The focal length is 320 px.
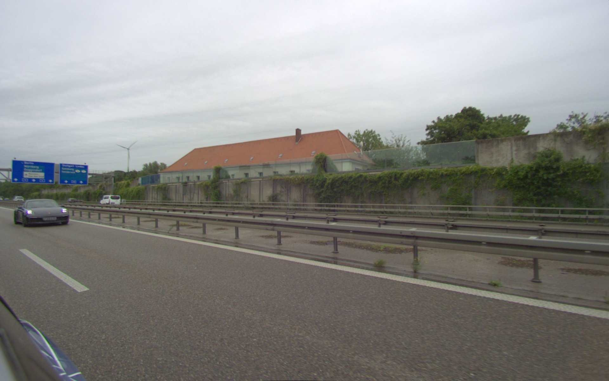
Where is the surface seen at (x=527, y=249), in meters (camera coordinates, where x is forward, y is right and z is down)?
(4.90, 3.53, 0.89)

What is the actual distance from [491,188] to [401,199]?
6.97 m

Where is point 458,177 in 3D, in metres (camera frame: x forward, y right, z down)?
(24.99, 12.55, -0.91)

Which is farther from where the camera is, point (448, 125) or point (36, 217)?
point (448, 125)

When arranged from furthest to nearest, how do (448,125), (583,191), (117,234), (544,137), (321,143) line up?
(321,143), (448,125), (544,137), (583,191), (117,234)

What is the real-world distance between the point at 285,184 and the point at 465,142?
19746mm

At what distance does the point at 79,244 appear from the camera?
9701 mm

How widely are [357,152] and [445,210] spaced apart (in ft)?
83.7

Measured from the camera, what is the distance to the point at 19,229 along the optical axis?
14322 millimetres

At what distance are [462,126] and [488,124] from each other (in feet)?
15.8

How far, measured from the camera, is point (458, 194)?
2507 centimetres

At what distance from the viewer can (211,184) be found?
157 ft

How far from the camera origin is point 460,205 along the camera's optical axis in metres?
24.5

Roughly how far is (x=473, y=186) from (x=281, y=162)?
30863 millimetres

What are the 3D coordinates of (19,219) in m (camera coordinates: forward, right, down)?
(17.23, -15.28, 1.59)

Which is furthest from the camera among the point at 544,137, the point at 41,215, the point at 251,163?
the point at 251,163

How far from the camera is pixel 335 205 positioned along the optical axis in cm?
3142

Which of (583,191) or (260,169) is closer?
(583,191)

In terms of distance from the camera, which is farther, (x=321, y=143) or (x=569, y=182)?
(x=321, y=143)

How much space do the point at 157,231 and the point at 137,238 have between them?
7.19ft

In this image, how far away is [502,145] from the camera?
23764 millimetres

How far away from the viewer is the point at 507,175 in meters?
22.8

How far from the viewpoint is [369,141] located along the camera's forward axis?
6684 centimetres
